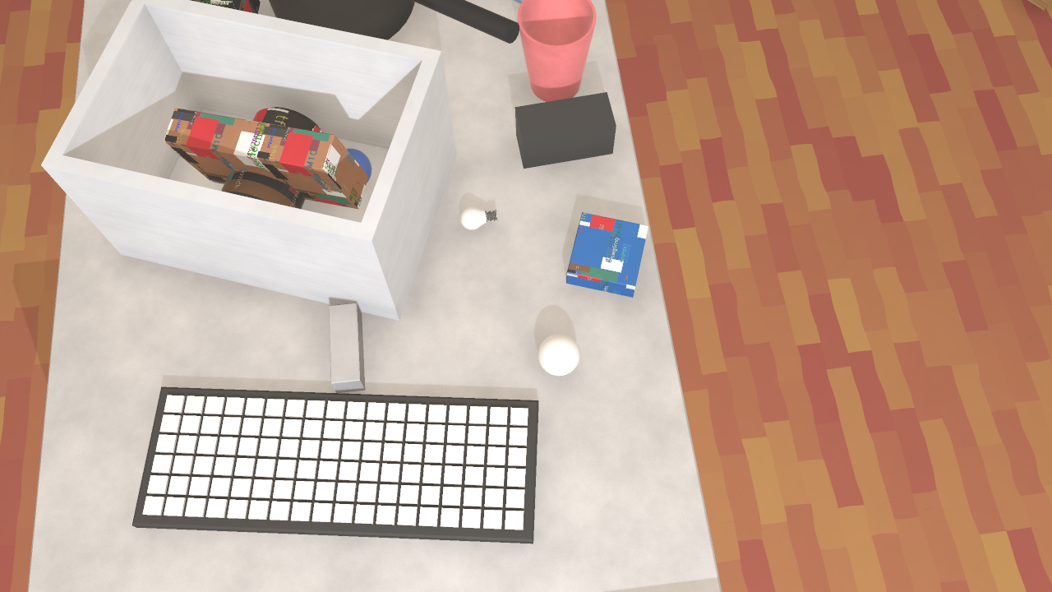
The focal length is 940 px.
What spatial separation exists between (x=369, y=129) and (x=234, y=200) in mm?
227

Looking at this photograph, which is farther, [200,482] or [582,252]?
[582,252]

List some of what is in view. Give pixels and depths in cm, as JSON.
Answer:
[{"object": "bulb", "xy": [476, 217], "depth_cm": 95.4}]

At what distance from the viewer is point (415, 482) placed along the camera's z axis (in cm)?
84.8

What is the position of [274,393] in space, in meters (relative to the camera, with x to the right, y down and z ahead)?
(-0.236, 0.092, 0.887)

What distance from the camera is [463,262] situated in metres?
0.957

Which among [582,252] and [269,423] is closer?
[269,423]

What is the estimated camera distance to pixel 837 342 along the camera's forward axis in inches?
64.04

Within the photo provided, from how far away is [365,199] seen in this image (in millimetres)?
985

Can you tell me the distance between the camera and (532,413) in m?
0.876

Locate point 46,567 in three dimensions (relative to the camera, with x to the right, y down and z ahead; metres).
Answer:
(-0.426, 0.241, 0.838)

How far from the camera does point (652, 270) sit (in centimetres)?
95.0

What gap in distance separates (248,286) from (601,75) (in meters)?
0.445

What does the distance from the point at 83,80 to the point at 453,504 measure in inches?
25.43

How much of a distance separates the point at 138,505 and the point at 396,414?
0.242 metres

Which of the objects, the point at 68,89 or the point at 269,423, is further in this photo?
the point at 68,89

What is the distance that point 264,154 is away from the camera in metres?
0.864

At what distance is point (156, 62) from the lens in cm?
92.5
